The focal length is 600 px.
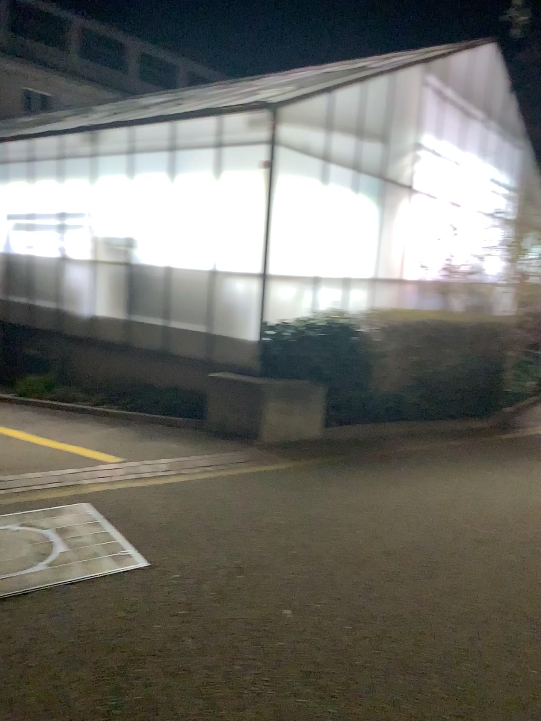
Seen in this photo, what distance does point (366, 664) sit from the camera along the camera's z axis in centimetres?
277

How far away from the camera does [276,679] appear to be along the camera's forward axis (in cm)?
261

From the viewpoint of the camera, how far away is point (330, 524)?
4.41m

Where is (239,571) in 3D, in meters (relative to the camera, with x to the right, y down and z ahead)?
(-0.18, 1.31, 3.57)

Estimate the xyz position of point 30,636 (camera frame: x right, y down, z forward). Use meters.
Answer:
(-1.10, 1.31, 2.76)

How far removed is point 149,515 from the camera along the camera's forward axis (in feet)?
13.9

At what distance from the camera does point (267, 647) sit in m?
2.83

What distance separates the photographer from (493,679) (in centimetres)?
274

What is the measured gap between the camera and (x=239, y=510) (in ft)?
14.9

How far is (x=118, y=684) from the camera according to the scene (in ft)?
8.16

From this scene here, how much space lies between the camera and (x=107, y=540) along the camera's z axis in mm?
3758

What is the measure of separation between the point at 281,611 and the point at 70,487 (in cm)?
204

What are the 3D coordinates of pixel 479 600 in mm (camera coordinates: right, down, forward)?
(1210, 1429, 3453)

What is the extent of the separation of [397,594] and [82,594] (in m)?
1.75
